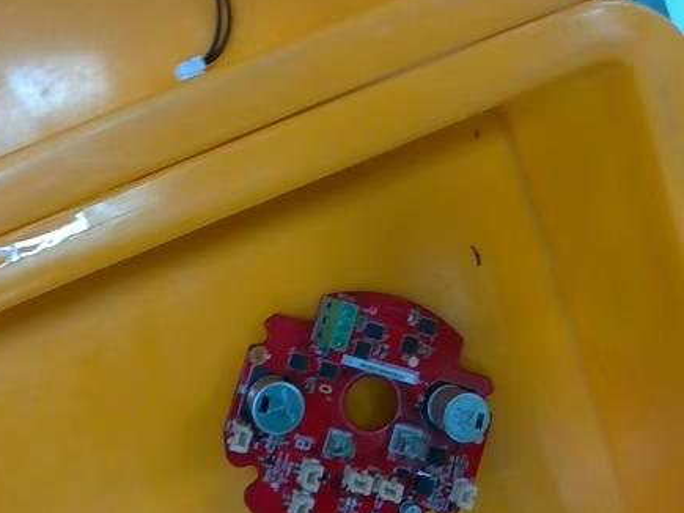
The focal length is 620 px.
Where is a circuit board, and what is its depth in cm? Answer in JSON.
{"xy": [290, 409], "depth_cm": 18.9}
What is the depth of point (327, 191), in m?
0.207
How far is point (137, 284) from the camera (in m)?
0.202
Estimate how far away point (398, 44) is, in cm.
13.8
